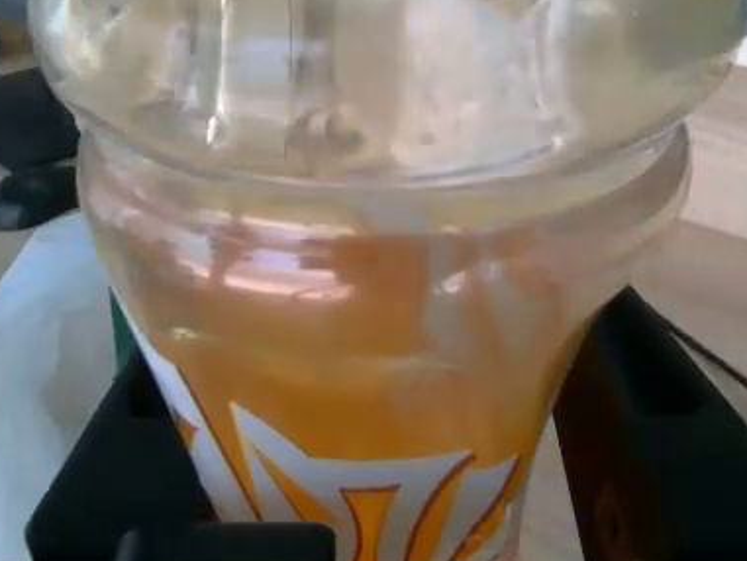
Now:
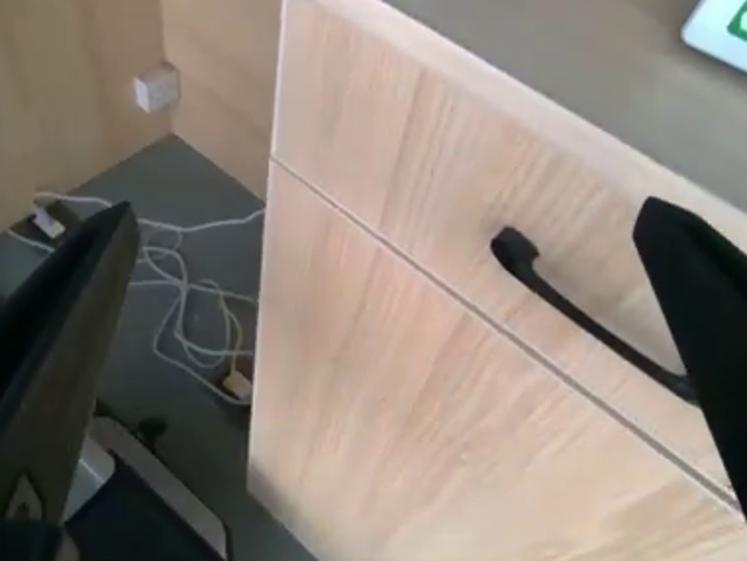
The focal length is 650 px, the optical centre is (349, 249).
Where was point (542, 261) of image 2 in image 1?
out of view
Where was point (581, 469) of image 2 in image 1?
out of view
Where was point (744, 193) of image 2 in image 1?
out of view
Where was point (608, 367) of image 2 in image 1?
out of view
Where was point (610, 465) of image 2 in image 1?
out of view
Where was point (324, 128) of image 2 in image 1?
out of view
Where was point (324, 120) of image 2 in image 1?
out of view
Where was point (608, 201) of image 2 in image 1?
out of view
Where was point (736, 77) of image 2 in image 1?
out of view
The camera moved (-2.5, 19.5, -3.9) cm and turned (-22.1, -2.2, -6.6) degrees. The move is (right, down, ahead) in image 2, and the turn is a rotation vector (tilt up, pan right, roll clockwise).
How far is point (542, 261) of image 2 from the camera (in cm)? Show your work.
In image 1: out of view, so can't triangulate
Depth by eye ≈ 33.7 cm
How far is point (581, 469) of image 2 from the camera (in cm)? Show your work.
In image 1: out of view, so can't triangulate
Depth by eye ≈ 43.4 cm
